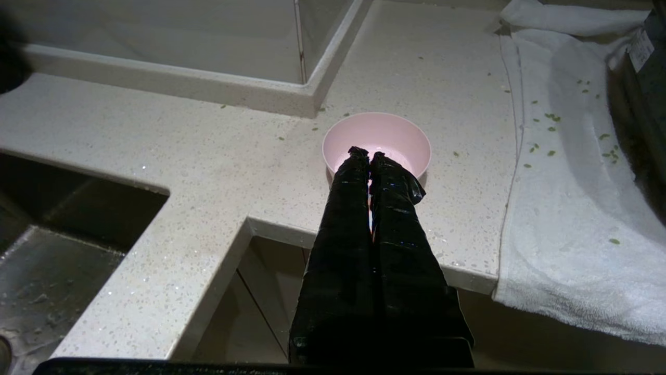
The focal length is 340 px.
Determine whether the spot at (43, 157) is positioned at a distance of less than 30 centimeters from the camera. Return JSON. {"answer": false}
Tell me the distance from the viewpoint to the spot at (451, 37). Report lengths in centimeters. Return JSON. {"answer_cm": 63.4}
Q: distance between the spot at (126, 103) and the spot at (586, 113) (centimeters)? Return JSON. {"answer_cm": 67.8}
